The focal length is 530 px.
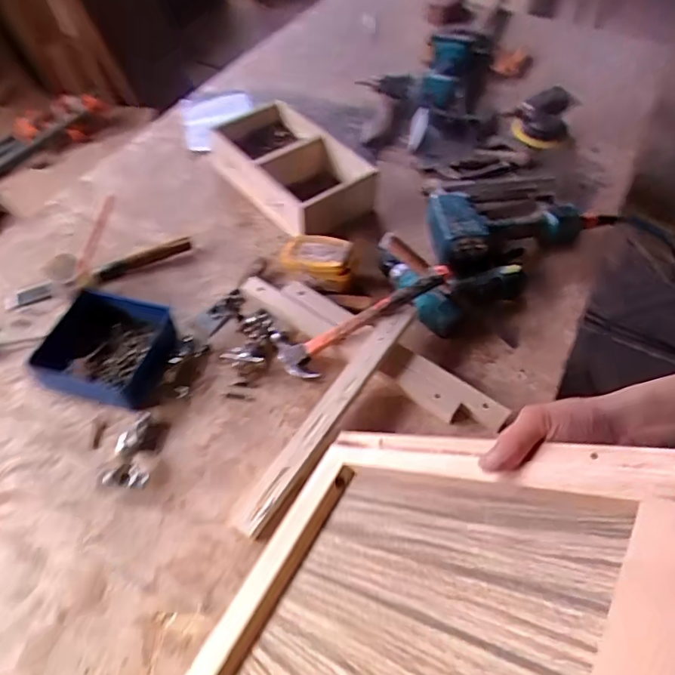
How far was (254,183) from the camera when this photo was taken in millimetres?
972

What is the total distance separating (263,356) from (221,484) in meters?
0.185

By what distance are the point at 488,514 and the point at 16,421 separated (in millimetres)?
651

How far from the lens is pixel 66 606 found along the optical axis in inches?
23.07

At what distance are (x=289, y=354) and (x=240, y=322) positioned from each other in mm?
97

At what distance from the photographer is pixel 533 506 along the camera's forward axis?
37.9 cm

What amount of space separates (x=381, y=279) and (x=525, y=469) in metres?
0.537

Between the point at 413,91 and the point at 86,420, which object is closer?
the point at 86,420

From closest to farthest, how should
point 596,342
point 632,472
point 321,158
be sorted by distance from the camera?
point 632,472
point 321,158
point 596,342

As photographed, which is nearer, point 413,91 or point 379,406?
point 379,406

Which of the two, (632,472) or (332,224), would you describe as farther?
(332,224)

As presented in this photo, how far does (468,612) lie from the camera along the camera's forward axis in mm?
354

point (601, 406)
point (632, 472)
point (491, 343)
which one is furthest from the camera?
point (491, 343)

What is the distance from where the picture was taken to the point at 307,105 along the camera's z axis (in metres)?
1.204

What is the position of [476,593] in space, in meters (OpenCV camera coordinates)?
(0.094, 0.173, 0.360)

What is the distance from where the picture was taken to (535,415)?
0.396m

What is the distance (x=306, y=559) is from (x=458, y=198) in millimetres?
667

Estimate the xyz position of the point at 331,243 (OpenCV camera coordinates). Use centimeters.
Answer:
(-1.0, -14.9, 84.3)

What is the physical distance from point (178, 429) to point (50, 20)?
2.359m

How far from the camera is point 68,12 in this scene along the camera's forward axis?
7.415 ft

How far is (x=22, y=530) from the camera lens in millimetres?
636

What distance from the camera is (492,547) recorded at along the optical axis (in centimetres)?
37.9

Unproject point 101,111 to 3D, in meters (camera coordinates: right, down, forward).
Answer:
(-0.998, -0.956, 2.253)
